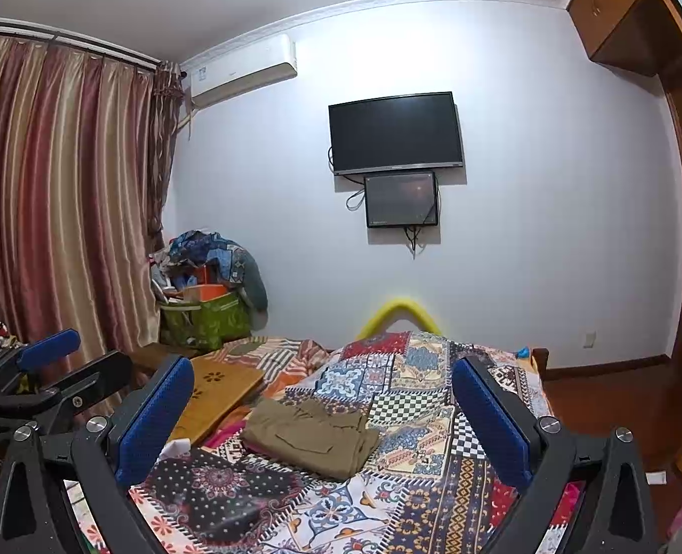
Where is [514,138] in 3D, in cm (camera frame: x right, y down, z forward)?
(97.6, -76.2, 139.9)

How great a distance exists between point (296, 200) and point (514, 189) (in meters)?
1.284

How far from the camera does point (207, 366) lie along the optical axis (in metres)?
1.070

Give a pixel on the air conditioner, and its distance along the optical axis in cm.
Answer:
(243, 73), 163.0 cm

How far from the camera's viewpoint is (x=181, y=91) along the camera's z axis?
186.0 centimetres

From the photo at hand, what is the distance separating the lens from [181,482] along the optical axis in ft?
1.306

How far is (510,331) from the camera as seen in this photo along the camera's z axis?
1602 mm

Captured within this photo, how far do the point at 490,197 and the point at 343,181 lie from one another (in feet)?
2.766

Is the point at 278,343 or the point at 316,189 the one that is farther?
the point at 316,189

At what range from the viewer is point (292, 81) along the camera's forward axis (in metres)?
1.695

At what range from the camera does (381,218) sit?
1634 millimetres

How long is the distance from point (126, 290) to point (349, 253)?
1381mm

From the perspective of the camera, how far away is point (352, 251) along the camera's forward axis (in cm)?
178.9

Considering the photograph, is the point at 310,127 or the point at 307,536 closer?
the point at 307,536

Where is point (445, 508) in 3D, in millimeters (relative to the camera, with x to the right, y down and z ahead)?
(174, 369, 371)

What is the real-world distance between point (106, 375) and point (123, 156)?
2.109 meters

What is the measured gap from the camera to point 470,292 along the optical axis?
1.636 meters

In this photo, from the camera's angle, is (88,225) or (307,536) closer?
(307,536)
